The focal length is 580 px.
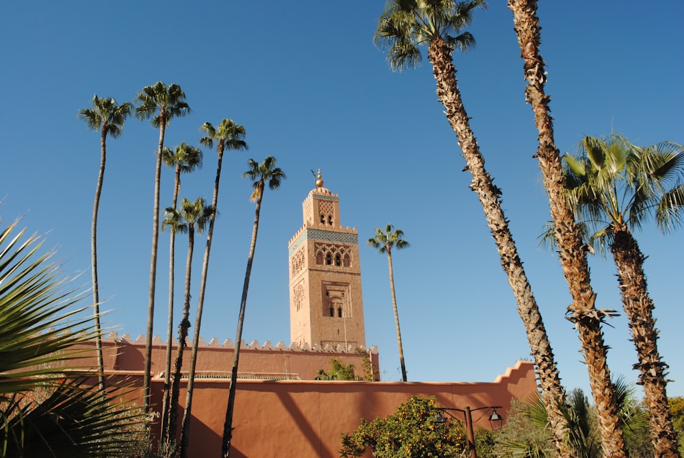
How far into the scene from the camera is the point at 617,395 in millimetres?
8625

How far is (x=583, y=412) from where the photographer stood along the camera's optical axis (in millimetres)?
8383

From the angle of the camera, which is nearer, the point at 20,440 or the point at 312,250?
the point at 20,440

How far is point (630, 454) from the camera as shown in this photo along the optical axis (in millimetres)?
14266

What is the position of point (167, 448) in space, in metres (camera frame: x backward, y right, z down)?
(-14.02, -4.20, 5.30)

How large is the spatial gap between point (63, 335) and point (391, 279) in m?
23.7

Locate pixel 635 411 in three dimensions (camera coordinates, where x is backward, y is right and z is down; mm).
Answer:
(-8500, 4286, 2660)

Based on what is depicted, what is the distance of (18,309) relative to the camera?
4.10m

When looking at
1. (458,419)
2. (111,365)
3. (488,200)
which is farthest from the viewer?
(111,365)

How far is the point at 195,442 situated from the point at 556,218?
11.7 metres

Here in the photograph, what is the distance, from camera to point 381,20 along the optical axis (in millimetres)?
11031

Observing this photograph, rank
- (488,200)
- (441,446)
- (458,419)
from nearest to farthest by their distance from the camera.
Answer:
(488,200) → (441,446) → (458,419)

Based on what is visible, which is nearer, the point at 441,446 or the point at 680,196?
the point at 680,196

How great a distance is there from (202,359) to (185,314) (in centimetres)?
958

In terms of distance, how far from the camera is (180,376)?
16609mm

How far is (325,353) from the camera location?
99.8 feet

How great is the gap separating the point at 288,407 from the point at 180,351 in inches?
139

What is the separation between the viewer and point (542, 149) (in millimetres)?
8031

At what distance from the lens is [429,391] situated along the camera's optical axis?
60.1ft

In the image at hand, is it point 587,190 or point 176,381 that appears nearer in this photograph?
point 587,190

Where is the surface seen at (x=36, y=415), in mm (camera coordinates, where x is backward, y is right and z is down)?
(-4395, -2309, 1406)

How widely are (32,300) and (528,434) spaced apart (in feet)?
33.2

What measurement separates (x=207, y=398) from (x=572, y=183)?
35.5ft
